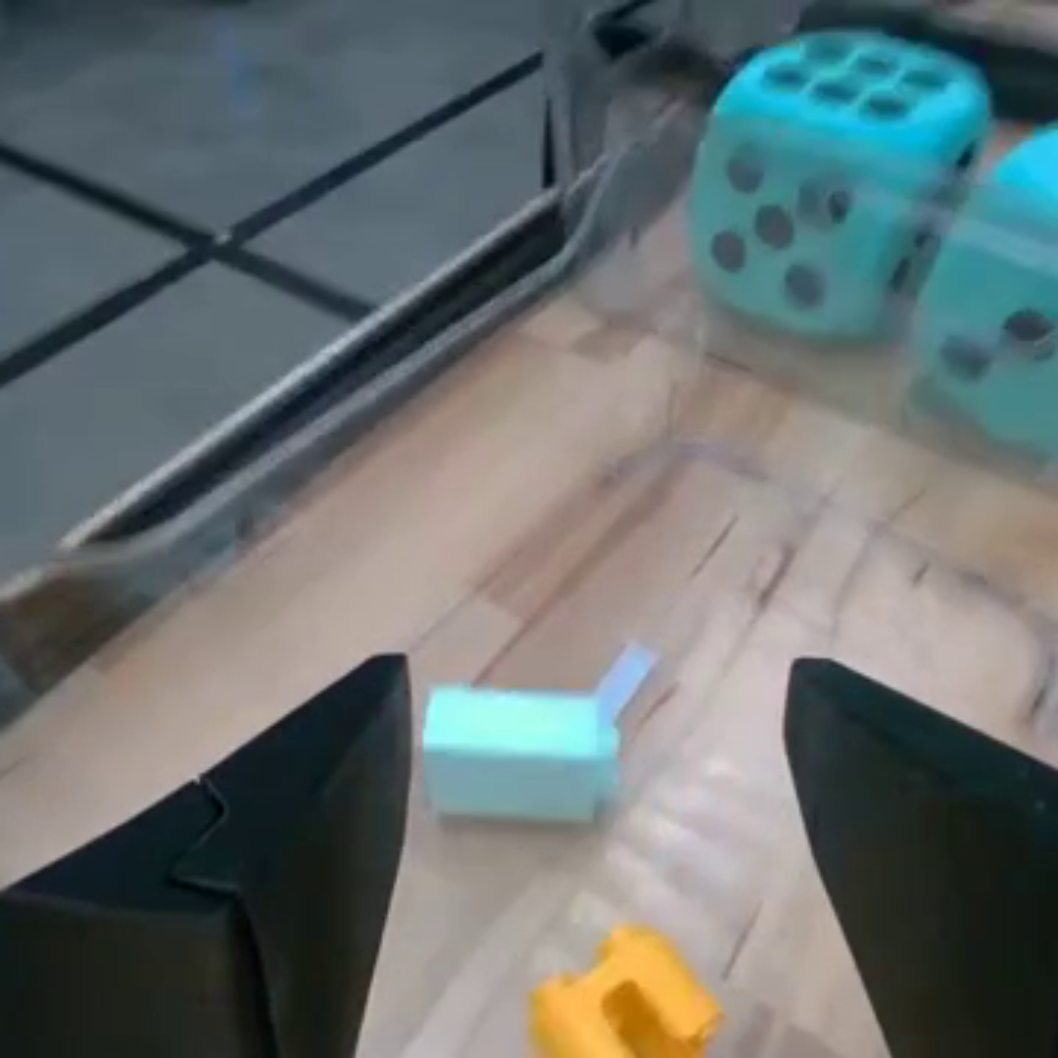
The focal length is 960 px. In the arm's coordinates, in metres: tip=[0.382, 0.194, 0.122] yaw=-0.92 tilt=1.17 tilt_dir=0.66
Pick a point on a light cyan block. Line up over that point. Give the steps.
Light cyan block: pixel (524, 747)
Spot straight below the gripper: (596, 1013)
Gap right in the picture ≈ -0.013 m
Gap up in the picture ≈ 0.054 m
Picture right, in the arm's axes = (cos(yaw), sin(yaw)) = (cos(-0.92), sin(-0.92)) = (0.606, -0.796)
Picture up, in the arm's axes = (-sin(yaw), cos(yaw)) = (0.796, 0.606)
Move = gap right · picture right + gap up · picture up = -0.013 · (0.606, -0.796) + 0.054 · (0.796, 0.606) = (0.035, 0.043) m
New position = tip + move = (0.382, 0.194) + (0.035, 0.043) = (0.417, 0.237) m
Distance to move = √(0.035² + 0.043²) = 0.055 m
Lined up before moving (within 0.02 m)? 0.055 ≥ 0.02, so no
